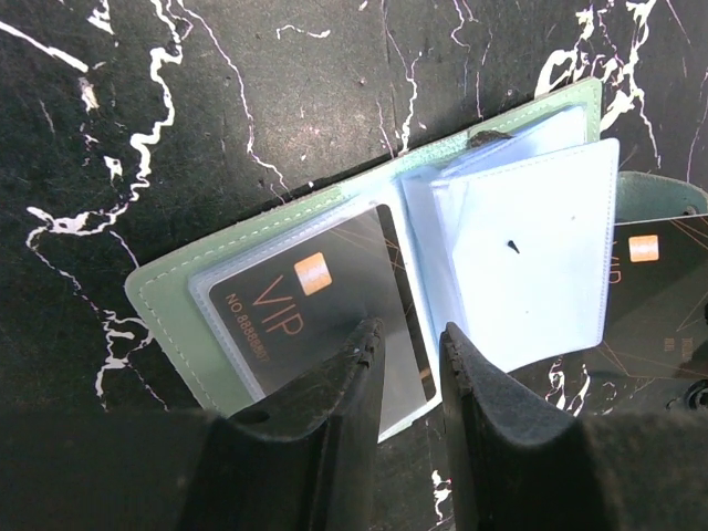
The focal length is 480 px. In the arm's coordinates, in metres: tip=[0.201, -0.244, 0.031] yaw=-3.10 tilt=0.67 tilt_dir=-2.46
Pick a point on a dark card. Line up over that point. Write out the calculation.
Dark card: at (293, 301)
Spot straight below the gripper: (398, 316)
Offset right in the picture ≈ -0.032 m
Offset up in the picture ≈ 0.016 m
Picture right, in the arm's axes = (cos(yaw), sin(yaw)) = (cos(-3.10), sin(-3.10)) = (-0.999, -0.042)
Picture up, in the arm's axes = (-sin(yaw), cos(yaw)) = (0.042, -0.999)
Move = offset right × picture right + offset up × picture up = -0.032 × (-0.999, -0.042) + 0.016 × (0.042, -0.999) = (0.033, -0.015) m
Goal = tip + move = (0.201, -0.244) + (0.033, -0.015) = (0.234, -0.259) m
Length of the move = √(0.033² + (-0.015)²) = 0.036 m
Lined up to begin with (within 0.02 m)? 0.036 ≥ 0.02, so no
